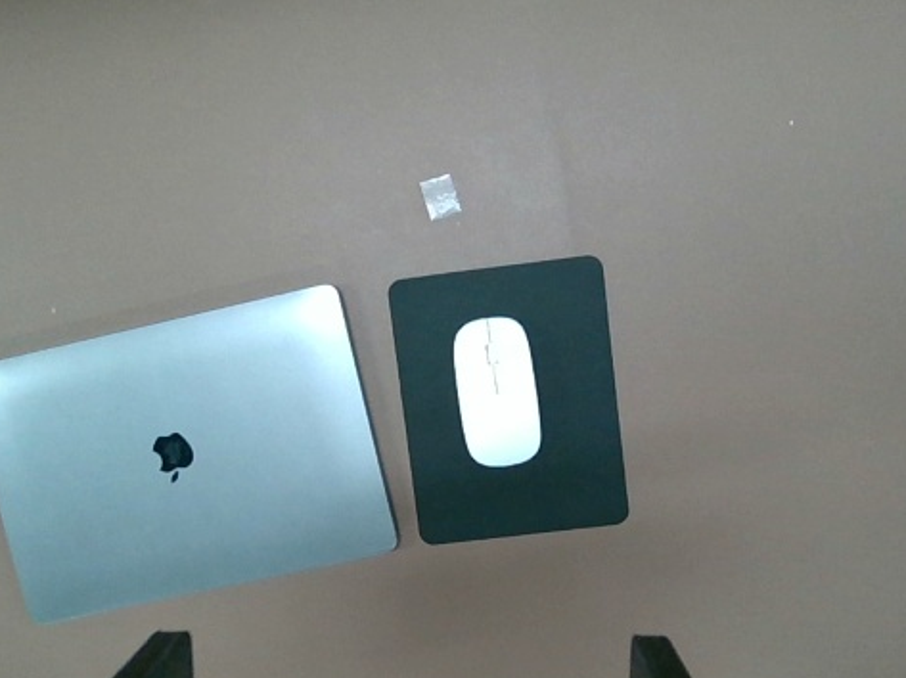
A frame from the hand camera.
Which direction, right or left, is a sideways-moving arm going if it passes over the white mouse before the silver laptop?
left
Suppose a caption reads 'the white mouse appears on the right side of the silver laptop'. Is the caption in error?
no
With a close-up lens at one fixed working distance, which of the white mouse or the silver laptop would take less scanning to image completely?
the white mouse
